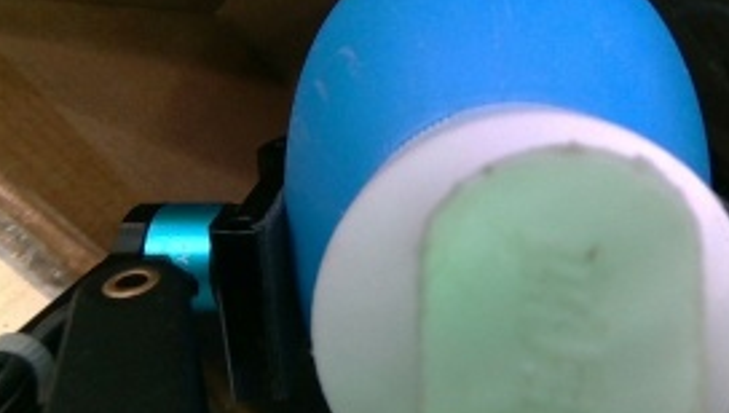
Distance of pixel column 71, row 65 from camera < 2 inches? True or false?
false
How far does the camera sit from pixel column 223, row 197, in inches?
Pixel column 223, row 197 is at a depth of 5 inches.
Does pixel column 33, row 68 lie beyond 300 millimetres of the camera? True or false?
false
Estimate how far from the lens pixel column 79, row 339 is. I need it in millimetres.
The distance between the lens and pixel column 79, row 339 is 67 millimetres.
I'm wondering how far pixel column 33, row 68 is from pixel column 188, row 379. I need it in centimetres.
distance from pixel column 188, row 379 to pixel column 33, row 68 is roughly 7 centimetres
